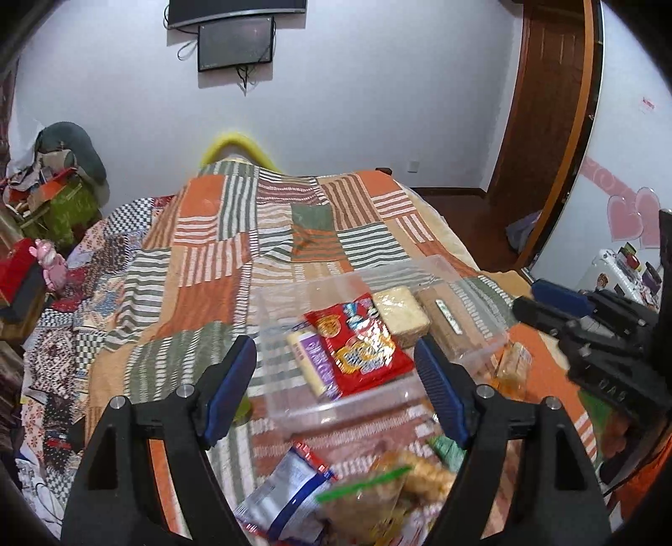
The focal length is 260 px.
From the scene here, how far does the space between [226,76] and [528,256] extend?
1.925 metres

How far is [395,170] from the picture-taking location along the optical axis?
1764 mm

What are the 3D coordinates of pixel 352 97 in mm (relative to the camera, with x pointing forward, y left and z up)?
(1301, -91, 1050)

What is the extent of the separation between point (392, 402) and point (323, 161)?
1.571 metres

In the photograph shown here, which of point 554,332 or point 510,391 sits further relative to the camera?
point 510,391

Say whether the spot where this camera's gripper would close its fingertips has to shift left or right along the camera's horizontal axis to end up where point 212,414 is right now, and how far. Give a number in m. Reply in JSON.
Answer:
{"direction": "left", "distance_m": 0.037}

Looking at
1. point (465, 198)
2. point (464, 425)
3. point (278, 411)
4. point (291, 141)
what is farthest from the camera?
point (465, 198)

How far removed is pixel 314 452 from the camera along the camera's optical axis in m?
0.215

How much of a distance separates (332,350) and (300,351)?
0.044 m

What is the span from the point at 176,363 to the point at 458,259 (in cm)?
54.6

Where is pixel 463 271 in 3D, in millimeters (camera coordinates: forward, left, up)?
(428, -229, 0)

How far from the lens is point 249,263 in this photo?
46.5 cm

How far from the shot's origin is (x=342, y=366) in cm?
25.5

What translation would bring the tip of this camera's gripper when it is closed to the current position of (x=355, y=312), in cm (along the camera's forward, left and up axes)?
(16.9, -2.1, -1.3)

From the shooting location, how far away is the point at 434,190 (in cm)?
197.8

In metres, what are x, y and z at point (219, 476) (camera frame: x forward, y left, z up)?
(0.191, 0.128, -0.222)

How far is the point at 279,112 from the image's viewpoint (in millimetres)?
1250

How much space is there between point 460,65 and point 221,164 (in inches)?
69.24

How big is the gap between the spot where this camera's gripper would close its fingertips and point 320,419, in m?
0.135

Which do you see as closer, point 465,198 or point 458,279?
point 458,279

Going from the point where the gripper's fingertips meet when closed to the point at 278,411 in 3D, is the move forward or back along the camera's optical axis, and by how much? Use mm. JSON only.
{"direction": "forward", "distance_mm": 57}

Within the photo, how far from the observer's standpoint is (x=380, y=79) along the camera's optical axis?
4.099 ft

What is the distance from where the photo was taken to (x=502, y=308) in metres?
0.337

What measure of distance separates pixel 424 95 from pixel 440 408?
1881mm

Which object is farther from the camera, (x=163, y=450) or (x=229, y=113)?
(x=229, y=113)

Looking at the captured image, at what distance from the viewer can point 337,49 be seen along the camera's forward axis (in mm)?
1056

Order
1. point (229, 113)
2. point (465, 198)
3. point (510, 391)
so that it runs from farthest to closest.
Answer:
point (465, 198), point (229, 113), point (510, 391)
